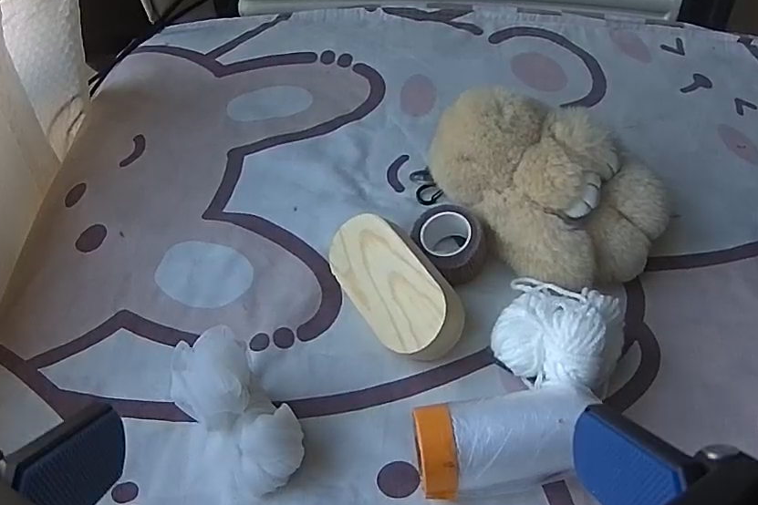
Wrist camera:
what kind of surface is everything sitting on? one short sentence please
everything is on a pale cloth printed with cartoon shapes.

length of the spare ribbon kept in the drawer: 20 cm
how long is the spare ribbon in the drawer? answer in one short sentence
the spare ribbon in the drawer is 20 cm long.

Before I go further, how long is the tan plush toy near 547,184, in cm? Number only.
14.9

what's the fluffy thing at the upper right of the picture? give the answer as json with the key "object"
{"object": "plush toy"}

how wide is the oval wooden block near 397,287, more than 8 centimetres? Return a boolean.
false

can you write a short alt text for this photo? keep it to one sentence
a few soft and craft-type items spread out on a cartoon-print cloth, with two blue gripper jaws at the bottom edge.

